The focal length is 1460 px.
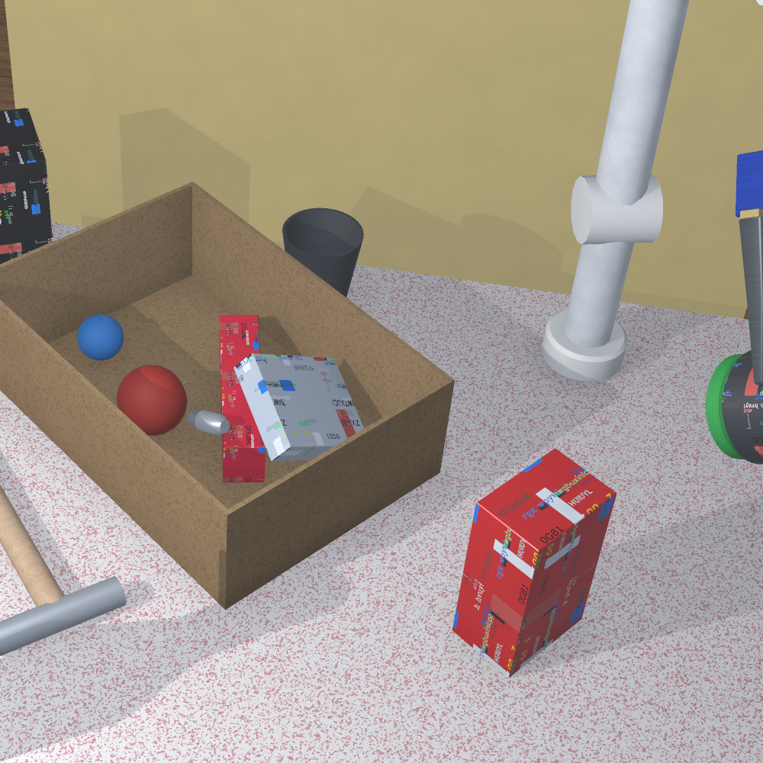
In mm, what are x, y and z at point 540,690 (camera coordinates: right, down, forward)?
(132, 257, 1216)

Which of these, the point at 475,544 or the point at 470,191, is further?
the point at 470,191

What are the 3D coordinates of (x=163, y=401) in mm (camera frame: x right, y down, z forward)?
(-201, 19, 1349)

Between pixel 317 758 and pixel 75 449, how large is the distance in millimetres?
383

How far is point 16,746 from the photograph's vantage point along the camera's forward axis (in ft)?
3.725

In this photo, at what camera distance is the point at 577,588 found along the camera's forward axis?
4.015ft

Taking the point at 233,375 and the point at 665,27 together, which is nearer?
the point at 665,27

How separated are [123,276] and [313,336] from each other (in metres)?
0.214

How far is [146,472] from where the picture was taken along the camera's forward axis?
1250 mm

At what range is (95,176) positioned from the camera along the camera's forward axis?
6.049 ft

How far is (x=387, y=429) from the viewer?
4.185 ft

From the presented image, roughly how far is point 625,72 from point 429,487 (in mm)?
418

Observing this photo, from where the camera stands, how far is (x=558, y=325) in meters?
1.513

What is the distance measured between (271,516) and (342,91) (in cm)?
67.8

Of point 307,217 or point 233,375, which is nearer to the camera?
point 233,375

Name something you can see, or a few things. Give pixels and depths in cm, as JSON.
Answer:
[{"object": "cup", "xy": [325, 240], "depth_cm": 156.1}]

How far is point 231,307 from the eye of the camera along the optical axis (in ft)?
5.054

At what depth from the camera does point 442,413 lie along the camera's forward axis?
4.365ft
